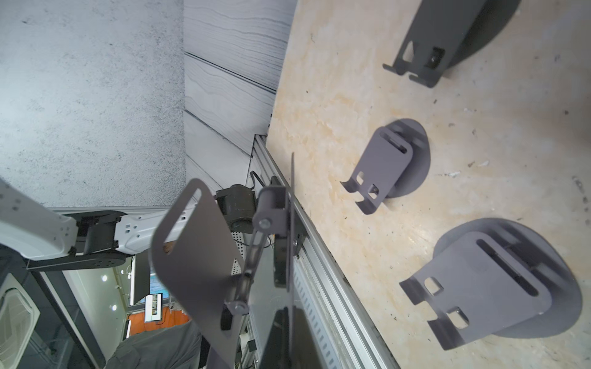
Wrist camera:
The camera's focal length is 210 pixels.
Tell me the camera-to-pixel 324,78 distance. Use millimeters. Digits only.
350

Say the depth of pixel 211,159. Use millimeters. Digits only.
648

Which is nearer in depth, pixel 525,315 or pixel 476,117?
pixel 525,315

